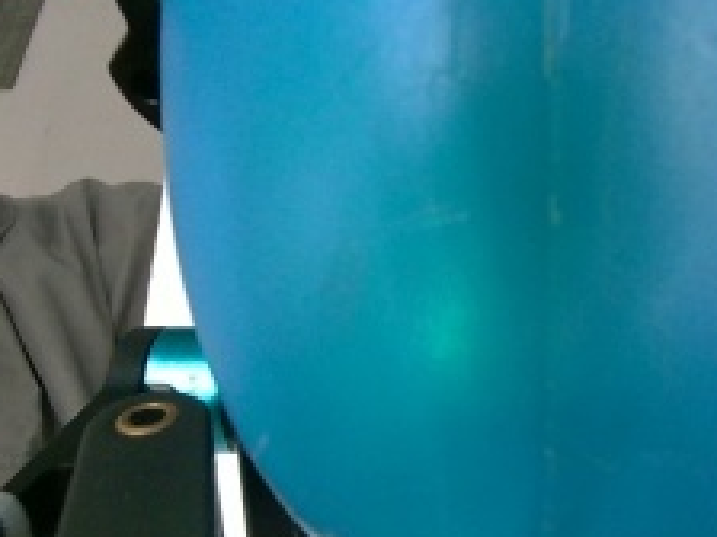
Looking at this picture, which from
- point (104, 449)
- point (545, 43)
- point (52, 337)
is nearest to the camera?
point (545, 43)

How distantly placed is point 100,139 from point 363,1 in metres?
1.379

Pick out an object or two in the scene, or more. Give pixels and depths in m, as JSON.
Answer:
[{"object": "bottle", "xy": [532, 215], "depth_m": 0.051}]

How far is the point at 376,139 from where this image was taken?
0.052 m

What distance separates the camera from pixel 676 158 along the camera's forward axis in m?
0.049

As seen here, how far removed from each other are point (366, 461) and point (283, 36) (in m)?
0.036

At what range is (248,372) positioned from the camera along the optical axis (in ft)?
0.214

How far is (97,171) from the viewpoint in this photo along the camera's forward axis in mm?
1291

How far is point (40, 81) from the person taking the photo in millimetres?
1413

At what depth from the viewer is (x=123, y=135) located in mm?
1319

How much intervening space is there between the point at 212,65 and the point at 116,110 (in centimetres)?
139.4

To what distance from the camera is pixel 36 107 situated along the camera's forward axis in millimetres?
1386

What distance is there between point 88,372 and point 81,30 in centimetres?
128.9

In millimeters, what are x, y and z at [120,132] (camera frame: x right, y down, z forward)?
(-439, -254, 1323)

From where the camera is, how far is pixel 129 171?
127.9 centimetres

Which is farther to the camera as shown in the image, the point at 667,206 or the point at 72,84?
the point at 72,84

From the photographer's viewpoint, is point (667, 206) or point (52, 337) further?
point (52, 337)

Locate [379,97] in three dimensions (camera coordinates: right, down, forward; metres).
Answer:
(0.002, -0.013, 0.051)
